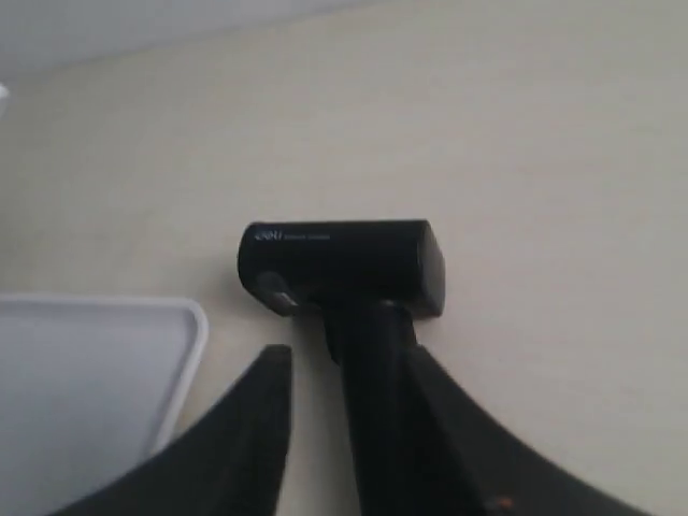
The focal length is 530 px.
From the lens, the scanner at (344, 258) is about 0.248 m away.
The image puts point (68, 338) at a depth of 0.401 m.
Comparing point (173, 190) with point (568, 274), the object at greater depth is point (173, 190).
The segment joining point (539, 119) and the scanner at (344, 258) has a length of 0.192 m.
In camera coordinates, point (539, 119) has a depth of 0.357 m.
